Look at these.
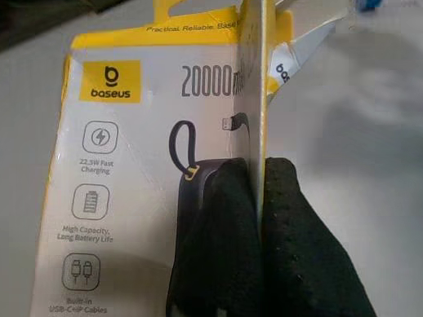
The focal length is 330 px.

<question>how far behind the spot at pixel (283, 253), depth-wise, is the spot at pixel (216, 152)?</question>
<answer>The spot at pixel (216, 152) sits 0.058 m further back.</answer>
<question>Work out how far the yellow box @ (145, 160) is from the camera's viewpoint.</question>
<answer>Looks like 0.118 m.</answer>
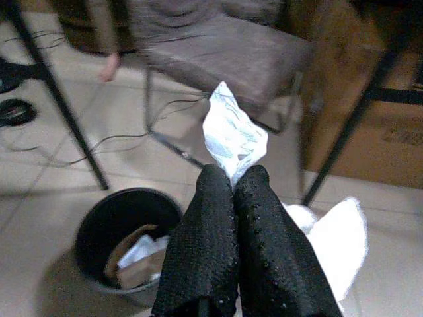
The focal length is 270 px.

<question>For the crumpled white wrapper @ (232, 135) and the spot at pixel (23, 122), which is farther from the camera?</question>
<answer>The spot at pixel (23, 122) is more distant.</answer>
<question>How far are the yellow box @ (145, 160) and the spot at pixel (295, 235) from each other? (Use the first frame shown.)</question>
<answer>0.069 m or so.</answer>
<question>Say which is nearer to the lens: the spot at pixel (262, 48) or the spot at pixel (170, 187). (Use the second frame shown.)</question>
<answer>Pretty sure it's the spot at pixel (262, 48).</answer>
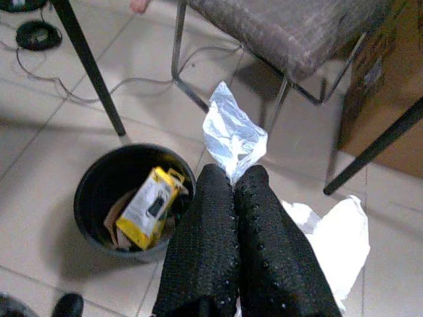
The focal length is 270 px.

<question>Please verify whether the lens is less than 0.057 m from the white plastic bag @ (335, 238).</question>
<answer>no</answer>
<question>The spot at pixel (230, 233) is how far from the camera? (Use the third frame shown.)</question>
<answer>Maybe 0.060 m.</answer>
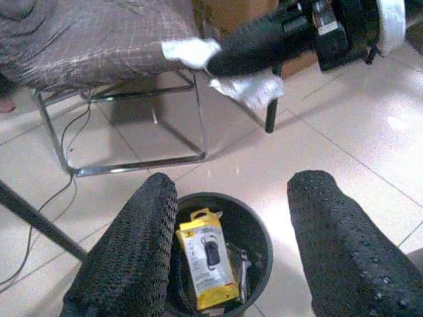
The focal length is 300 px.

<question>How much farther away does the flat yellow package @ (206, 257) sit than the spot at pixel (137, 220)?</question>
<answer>Roughly 0.573 m farther from the camera.</answer>
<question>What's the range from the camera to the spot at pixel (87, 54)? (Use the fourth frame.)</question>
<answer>Roughly 0.659 m.</answer>
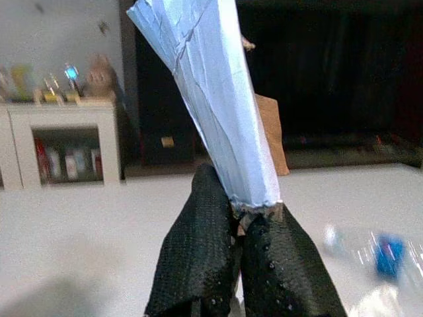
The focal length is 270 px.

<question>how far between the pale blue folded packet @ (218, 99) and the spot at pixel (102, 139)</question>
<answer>I get 1.055 m.</answer>
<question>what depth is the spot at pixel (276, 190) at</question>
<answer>0.064 m or so.</answer>
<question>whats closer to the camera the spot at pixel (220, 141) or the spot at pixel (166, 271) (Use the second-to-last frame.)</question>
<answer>The spot at pixel (166, 271) is nearer.</answer>
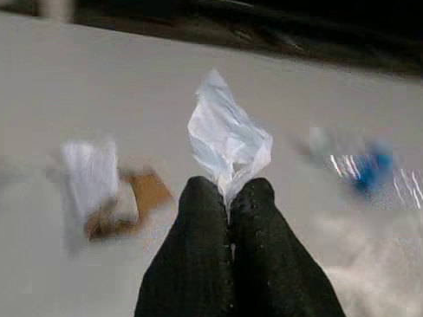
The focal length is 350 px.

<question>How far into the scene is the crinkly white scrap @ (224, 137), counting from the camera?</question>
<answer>I'd say 0.111 m.</answer>
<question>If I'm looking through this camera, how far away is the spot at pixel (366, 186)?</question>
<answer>The camera is 0.391 m from the spot at pixel (366, 186).</answer>
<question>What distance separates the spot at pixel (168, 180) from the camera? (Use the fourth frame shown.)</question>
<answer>0.100 m or so.</answer>
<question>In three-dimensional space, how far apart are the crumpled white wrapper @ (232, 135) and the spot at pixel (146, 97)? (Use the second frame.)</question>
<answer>I get 0.902 m.</answer>
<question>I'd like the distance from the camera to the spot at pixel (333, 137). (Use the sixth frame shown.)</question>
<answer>Approximately 0.472 m.</answer>
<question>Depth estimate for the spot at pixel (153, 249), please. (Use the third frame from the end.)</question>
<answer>Looks like 0.069 m.</answer>
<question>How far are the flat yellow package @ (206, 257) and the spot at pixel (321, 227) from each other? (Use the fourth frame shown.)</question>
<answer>0.604 m or so.</answer>
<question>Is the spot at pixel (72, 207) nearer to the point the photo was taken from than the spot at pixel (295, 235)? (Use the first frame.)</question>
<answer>no</answer>
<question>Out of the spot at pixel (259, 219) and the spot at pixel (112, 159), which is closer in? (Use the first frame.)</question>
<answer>The spot at pixel (259, 219) is closest.</answer>
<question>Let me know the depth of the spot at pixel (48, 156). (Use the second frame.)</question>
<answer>1.007 m, roughly.</answer>
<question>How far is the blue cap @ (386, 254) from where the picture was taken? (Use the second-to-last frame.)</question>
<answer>The blue cap @ (386, 254) sits about 0.321 m away.</answer>
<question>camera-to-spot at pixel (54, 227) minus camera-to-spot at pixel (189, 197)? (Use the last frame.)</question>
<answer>My estimate is 0.174 m.</answer>
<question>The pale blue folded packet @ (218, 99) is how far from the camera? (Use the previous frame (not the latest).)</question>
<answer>Approximately 0.070 m.</answer>
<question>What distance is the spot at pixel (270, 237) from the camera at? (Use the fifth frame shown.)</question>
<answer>The camera is 0.060 m from the spot at pixel (270, 237).</answer>
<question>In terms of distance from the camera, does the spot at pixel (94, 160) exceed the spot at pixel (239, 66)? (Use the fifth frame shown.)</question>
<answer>yes</answer>
